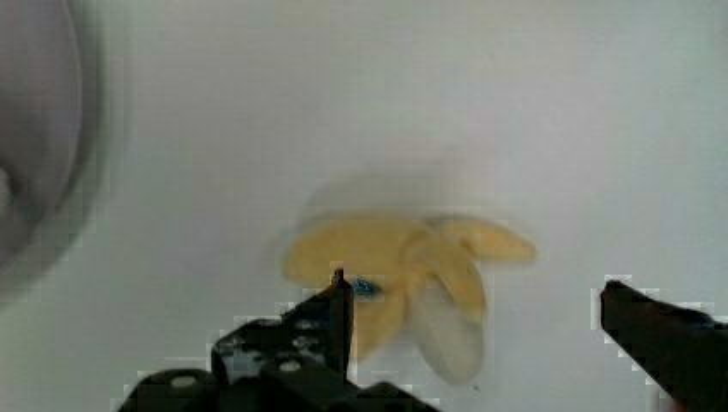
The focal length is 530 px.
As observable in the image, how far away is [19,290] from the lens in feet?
0.918

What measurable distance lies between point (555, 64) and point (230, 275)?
202 mm

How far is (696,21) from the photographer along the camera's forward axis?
0.267 m

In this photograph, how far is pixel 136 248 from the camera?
0.913ft

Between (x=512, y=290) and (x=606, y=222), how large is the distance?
0.059 meters

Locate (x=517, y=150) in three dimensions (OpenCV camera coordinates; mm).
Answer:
(76, -26, 275)

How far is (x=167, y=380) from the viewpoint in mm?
96

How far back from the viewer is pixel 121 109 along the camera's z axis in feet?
0.931

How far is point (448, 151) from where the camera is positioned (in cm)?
27.7

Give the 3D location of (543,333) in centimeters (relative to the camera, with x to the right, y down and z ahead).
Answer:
(8.6, 6.6, 26.4)

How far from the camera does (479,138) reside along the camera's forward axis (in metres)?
0.277

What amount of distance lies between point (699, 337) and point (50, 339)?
0.952ft

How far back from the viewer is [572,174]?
272mm

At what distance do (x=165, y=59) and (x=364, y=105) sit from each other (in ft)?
0.359

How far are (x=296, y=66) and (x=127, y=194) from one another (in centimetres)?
11.2

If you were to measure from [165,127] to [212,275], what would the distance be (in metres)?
0.082

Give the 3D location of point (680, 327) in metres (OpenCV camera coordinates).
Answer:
(0.076, 0.031, 0.130)

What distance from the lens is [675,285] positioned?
26.0cm
